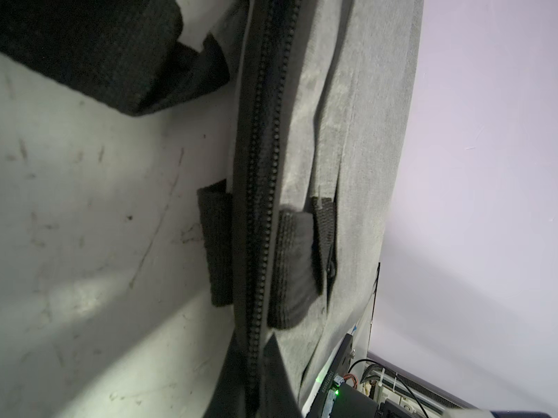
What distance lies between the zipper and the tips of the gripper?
About 5.7 cm
